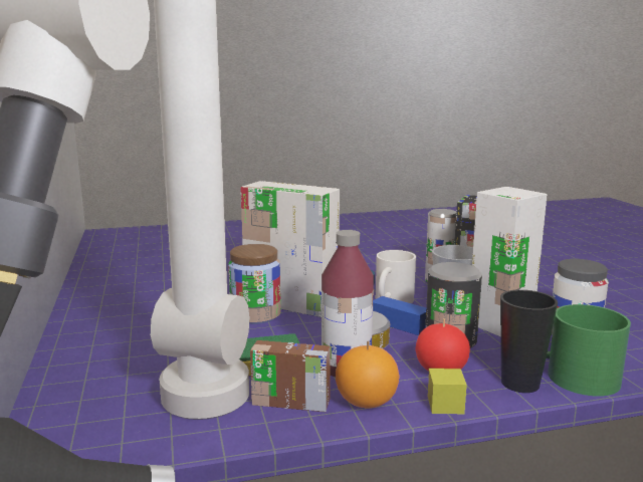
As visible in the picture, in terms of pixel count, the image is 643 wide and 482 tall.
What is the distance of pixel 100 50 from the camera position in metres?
0.403

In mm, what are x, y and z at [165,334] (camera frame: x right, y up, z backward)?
(-174, -105, -690)

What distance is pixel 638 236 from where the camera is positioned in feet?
4.705

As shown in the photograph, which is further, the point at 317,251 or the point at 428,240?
the point at 428,240

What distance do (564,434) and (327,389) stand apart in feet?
6.242

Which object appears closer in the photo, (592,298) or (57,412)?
(57,412)

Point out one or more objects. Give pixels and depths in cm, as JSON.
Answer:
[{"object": "cup", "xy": [524, 337], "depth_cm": 73.0}, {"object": "bottle", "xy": [346, 299], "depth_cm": 76.0}, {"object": "mug", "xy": [396, 275], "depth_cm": 100.8}, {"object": "box", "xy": [290, 376], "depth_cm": 70.8}]

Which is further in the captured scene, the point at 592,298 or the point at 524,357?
the point at 592,298

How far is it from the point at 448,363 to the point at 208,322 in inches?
11.90

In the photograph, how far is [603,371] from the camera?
0.739 meters

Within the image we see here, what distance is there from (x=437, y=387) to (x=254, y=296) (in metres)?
0.339

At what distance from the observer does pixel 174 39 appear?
1.994ft

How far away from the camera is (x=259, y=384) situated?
0.719m

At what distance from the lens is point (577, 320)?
812 millimetres

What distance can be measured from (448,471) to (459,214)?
4.445 ft

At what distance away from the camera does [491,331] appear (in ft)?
3.021

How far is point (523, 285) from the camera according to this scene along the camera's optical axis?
902mm

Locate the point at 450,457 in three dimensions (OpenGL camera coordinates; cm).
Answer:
(45.2, -75.8, -216.6)
